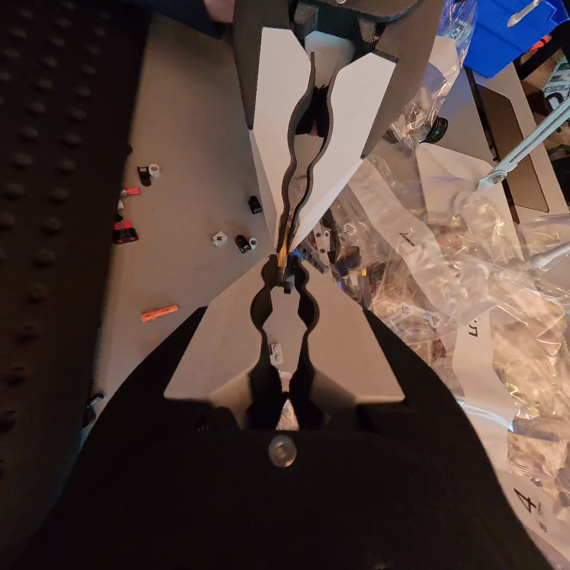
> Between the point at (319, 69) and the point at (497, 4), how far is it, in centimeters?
47.3
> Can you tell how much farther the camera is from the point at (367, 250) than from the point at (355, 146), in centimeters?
12.1
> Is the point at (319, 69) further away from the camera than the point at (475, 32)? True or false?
false
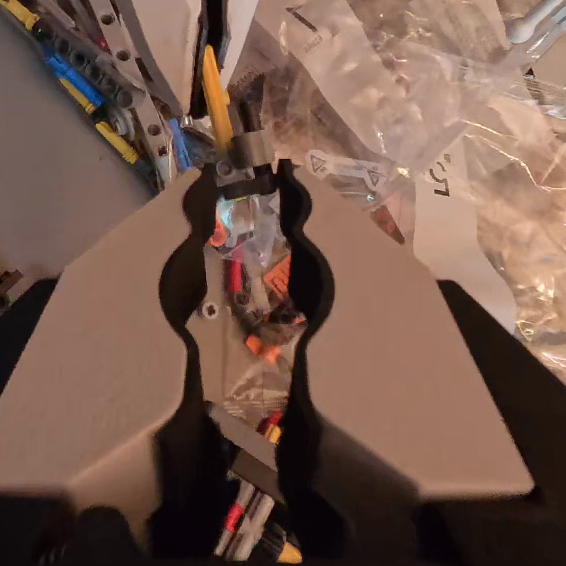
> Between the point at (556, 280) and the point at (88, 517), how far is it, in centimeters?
33.8
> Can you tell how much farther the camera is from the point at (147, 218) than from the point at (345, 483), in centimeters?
3.2
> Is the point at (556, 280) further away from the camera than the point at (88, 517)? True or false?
true
